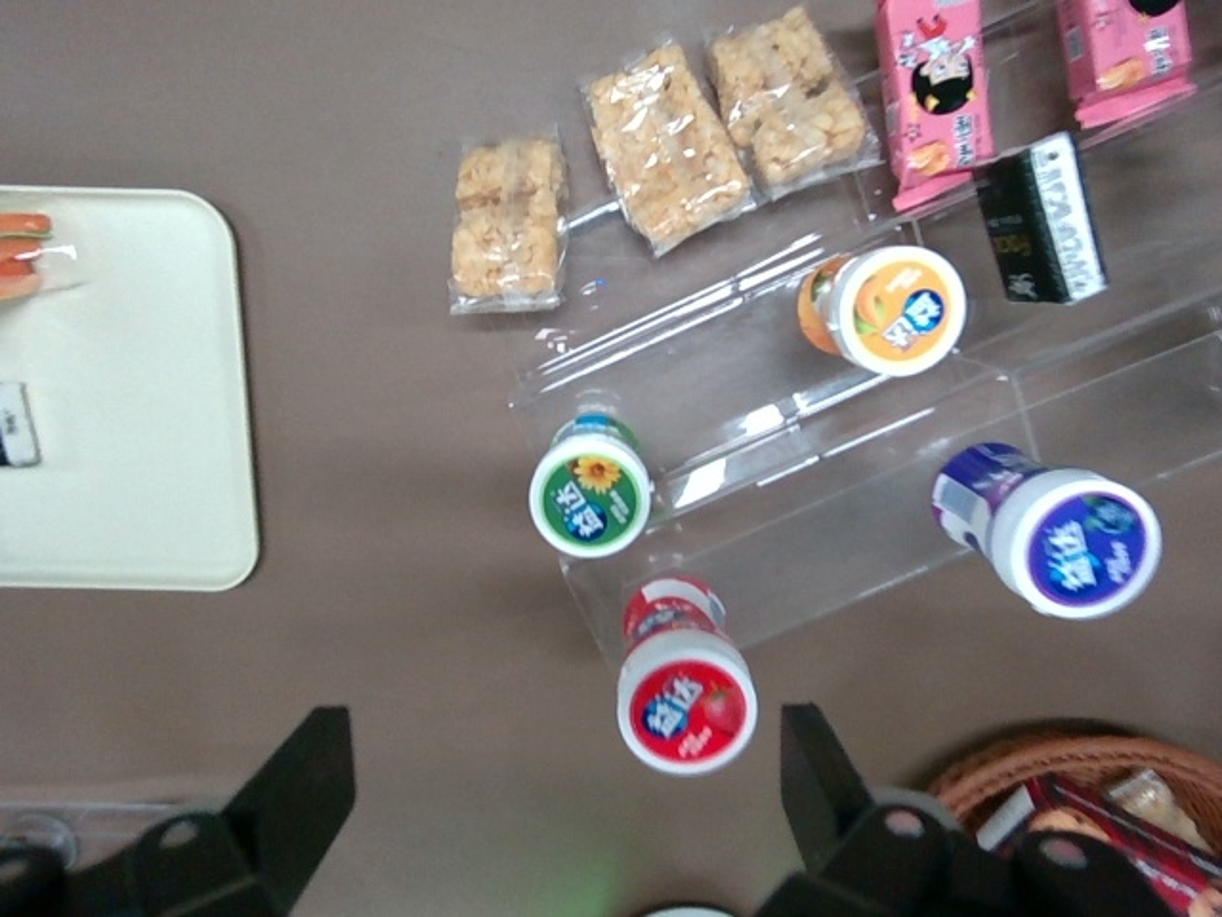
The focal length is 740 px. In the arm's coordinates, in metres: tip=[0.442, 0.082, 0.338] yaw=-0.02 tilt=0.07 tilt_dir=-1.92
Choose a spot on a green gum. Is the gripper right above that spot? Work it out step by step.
Green gum: at (594, 497)
Going straight down, the gripper lands at: (609, 499)
Offset right in the picture ≈ -0.007 m
Offset up in the picture ≈ 0.002 m
Picture right, in the arm's axes = (cos(yaw), sin(yaw)) = (cos(-0.02), sin(-0.02)) = (1.000, -0.020)
Picture up, in the arm's axes = (-sin(yaw), cos(yaw)) = (0.020, 1.000)
Move = offset right × picture right + offset up × picture up = -0.007 × (1.000, -0.020) + 0.002 × (0.020, 1.000) = (-0.007, 0.002) m
Target = tip + move = (0.442, 0.082) + (-0.007, 0.002) = (0.435, 0.084) m
Distance to move = √((-0.007)² + 0.002²) = 0.007 m
Lined up (within 0.02 m)? 0.007 < 0.02, so yes
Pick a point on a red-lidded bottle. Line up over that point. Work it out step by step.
Red-lidded bottle: at (688, 698)
Going straight down, the gripper lands at: (609, 499)
Offset right in the picture ≈ 0.031 m
Offset up in the picture ≈ -0.064 m
Picture right, in the arm's axes = (cos(yaw), sin(yaw)) = (cos(-0.02), sin(-0.02)) = (1.000, -0.020)
Picture up, in the arm's axes = (-sin(yaw), cos(yaw)) = (0.020, 1.000)
Move = offset right × picture right + offset up × picture up = 0.031 × (1.000, -0.020) + (-0.064) × (0.020, 1.000) = (0.030, -0.065) m
Target = tip + move = (0.442, 0.082) + (0.030, -0.065) = (0.472, 0.017) m
Distance to move = √(0.030² + (-0.065)²) = 0.072 m
Lined up before the move (within 0.02 m)? 0.072 ≥ 0.02, so no
